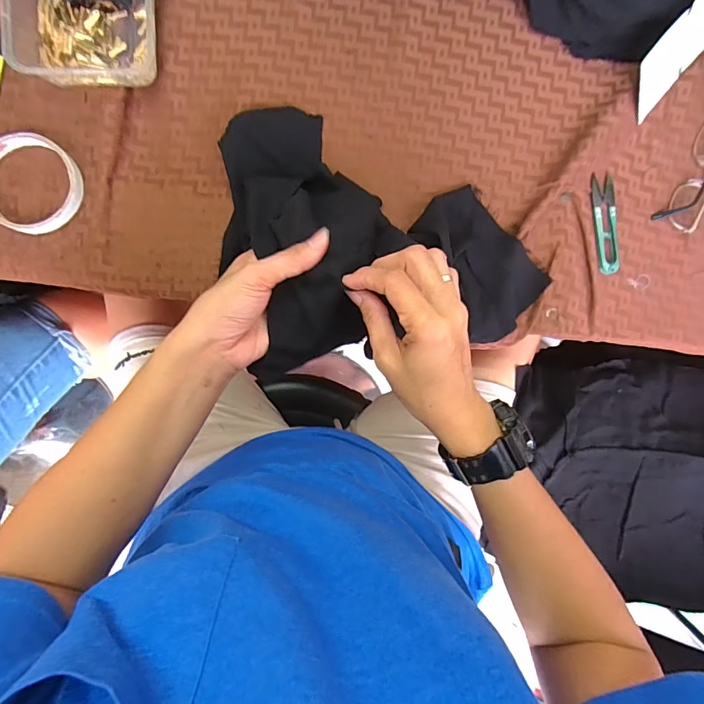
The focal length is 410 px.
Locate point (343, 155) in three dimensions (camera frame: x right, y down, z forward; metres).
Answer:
(-0.009, -0.195, 0.406)

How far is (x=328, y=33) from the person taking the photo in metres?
0.404

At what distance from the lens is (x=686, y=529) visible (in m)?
0.527

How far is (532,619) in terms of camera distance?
31.7 centimetres

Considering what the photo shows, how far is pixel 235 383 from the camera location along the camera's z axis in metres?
0.544

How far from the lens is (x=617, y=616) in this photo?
0.299m

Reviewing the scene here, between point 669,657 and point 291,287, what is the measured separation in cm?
64.6

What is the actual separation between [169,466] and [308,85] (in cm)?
37.5

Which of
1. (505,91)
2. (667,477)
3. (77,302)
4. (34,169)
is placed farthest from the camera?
(77,302)

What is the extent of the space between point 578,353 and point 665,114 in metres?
0.296

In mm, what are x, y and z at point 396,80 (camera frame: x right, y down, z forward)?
(45, -272, 410)

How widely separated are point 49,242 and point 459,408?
1.258ft

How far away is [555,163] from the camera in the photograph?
1.365 feet

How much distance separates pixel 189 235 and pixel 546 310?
1.184ft

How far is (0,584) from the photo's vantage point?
25.5 cm

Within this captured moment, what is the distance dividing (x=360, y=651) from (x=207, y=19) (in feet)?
1.757

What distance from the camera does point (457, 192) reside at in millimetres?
407

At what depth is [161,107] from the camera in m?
0.395

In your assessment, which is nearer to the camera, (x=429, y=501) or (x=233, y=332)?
(x=233, y=332)

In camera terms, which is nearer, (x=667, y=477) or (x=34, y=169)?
(x=34, y=169)

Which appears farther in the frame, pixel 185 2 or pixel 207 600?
pixel 185 2

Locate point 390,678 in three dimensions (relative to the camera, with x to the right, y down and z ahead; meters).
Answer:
(0.020, 0.173, 0.217)

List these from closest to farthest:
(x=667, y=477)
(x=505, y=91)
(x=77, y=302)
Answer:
(x=505, y=91)
(x=667, y=477)
(x=77, y=302)
